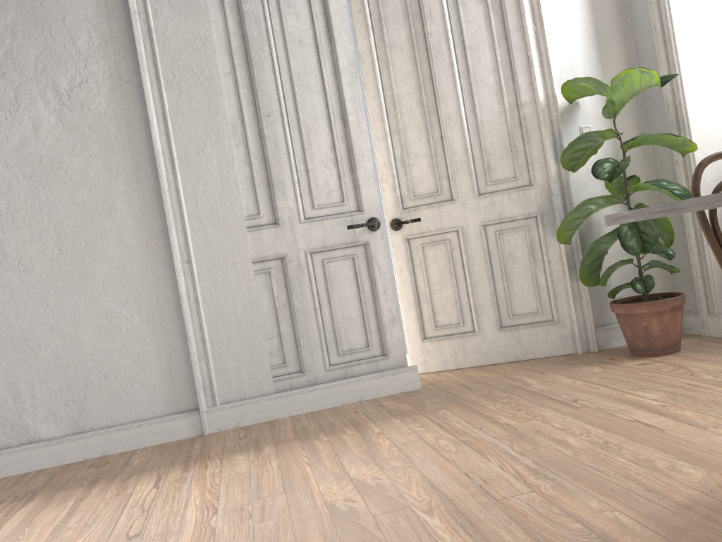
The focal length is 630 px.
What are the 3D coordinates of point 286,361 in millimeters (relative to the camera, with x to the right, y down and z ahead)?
(-421, 483, 3542)

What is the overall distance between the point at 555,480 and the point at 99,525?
1589 millimetres

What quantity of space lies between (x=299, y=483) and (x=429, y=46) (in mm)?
2835

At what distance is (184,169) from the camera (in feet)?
11.2

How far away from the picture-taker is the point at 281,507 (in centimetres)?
211

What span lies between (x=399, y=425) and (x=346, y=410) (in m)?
0.56

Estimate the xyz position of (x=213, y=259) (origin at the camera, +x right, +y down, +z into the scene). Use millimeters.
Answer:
(-811, -94, 3448)

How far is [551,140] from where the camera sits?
12.6 ft

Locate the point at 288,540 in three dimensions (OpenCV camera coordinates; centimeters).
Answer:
(-21, 77, 183)

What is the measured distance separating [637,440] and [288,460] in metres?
1.37

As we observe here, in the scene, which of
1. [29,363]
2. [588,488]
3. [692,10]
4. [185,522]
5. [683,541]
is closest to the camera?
[683,541]

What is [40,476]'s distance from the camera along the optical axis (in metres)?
3.10

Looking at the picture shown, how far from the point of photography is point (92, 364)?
3.32 m

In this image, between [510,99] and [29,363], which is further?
[510,99]

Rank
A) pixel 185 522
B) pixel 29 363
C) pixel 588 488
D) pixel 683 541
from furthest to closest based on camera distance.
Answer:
1. pixel 29 363
2. pixel 185 522
3. pixel 588 488
4. pixel 683 541

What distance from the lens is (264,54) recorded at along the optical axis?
354 centimetres

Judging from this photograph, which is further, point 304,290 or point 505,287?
point 505,287

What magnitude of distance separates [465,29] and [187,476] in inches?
120

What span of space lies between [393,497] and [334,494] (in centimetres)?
23

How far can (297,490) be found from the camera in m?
2.24

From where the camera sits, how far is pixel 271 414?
346 cm

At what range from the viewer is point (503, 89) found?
153 inches

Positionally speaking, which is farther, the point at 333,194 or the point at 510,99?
the point at 510,99
